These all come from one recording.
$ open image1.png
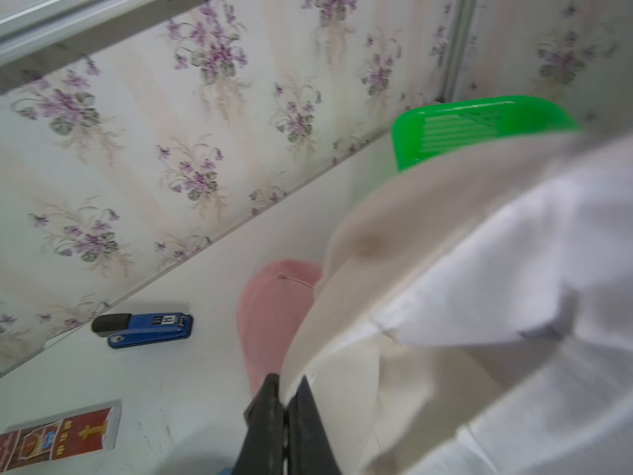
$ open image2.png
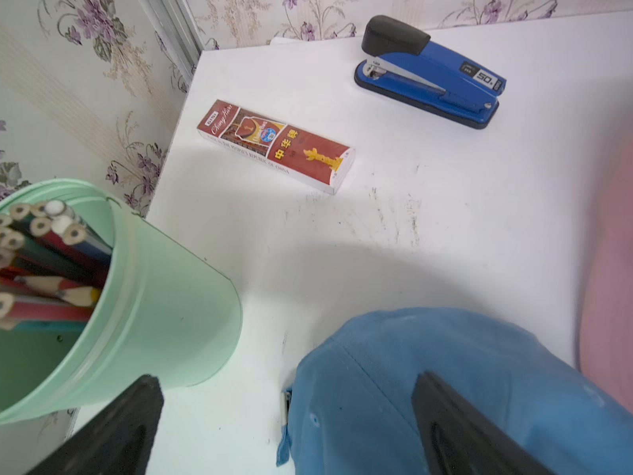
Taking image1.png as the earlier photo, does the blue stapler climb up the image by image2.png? yes
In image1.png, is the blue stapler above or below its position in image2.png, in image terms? below
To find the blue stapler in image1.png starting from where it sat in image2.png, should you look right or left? left
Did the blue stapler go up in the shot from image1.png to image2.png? yes
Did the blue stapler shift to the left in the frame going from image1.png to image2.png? no
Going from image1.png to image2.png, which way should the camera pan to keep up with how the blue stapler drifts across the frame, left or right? right
